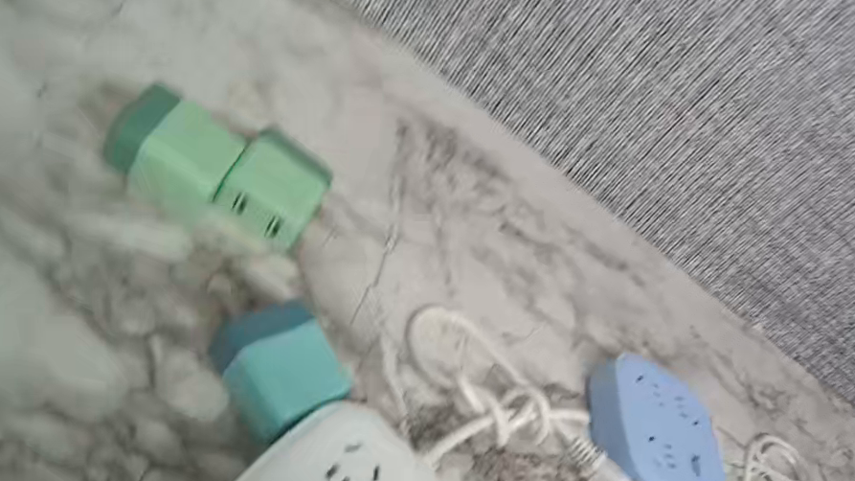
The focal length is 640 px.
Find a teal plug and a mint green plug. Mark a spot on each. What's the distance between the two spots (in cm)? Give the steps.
Teal plug: pixel (273, 353), depth ≈ 25.2 cm
Mint green plug: pixel (273, 190), depth ≈ 29.5 cm
Gap across the image ≈ 7.0 cm
Depth gap = 29.5 - 25.2 = 4.3 cm
Total distance = √(gap across the image² + depth gap²) = √(7.0² + 4.3²) = 8.2 cm
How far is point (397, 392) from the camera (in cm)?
31.2
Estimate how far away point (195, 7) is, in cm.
35.3
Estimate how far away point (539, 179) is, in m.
0.50
